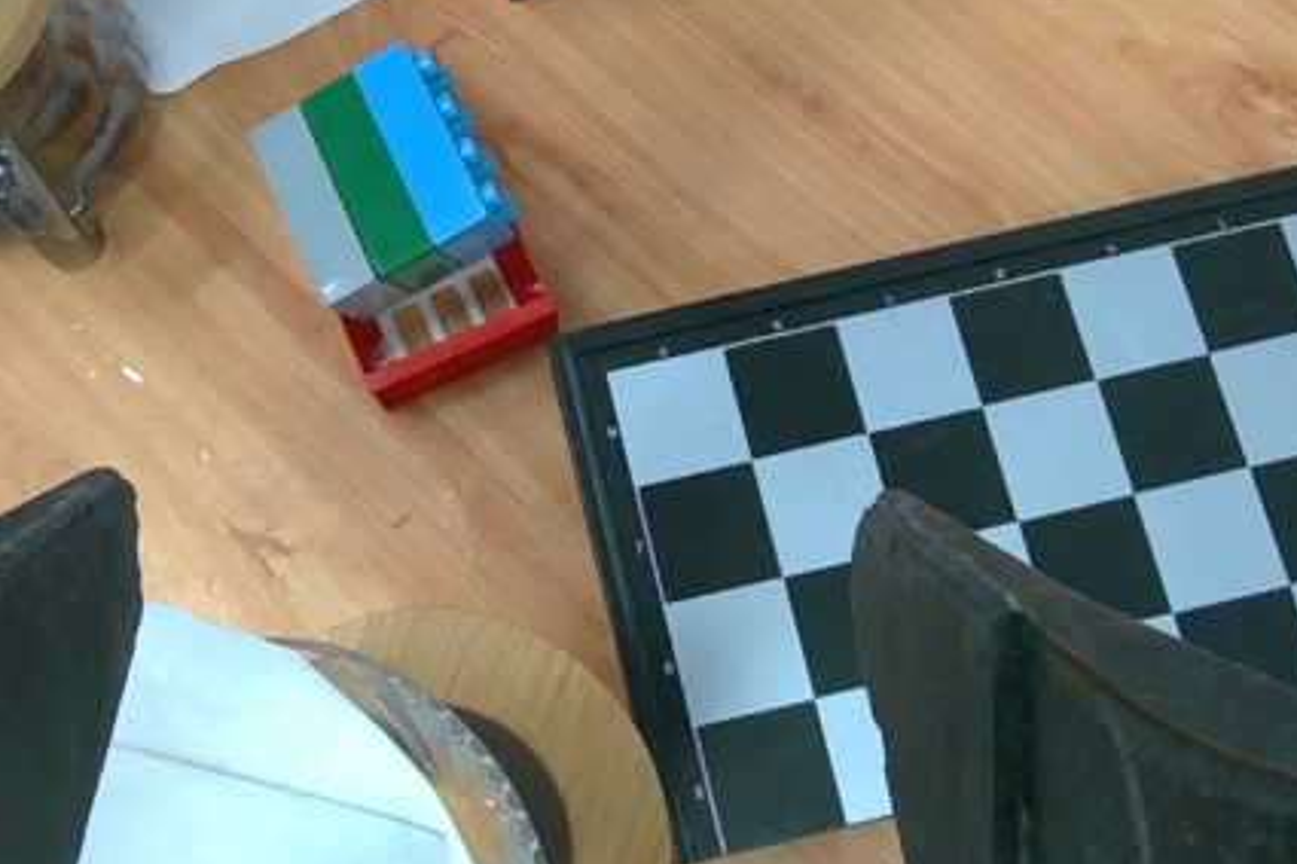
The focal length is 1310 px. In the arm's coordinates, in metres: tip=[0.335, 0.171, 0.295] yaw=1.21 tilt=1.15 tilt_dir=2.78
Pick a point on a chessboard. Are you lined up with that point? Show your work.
Chessboard: pixel (1158, 453)
Going straight down, the gripper lands at: (541, 639)
Offset right in the picture ≈ 0.184 m
Offset up in the picture ≈ 0.050 m
Picture right, in the arm's axes = (cos(yaw), sin(yaw)) = (cos(1.21), sin(1.21)) = (0.353, 0.936)
Picture up, in the arm's axes = (-sin(yaw), cos(yaw)) = (-0.936, 0.353)
Move = offset right · picture right + offset up · picture up = 0.184 · (0.353, 0.936) + 0.050 · (-0.936, 0.353) = (0.018, 0.190) m
Goal = tip + move = (0.335, 0.171) + (0.018, 0.190) = (0.353, 0.361) m
Distance to move = √(0.018² + 0.190²) = 0.191 m
Lined up (within 0.02 m)? 0.191 ≥ 0.02, so no
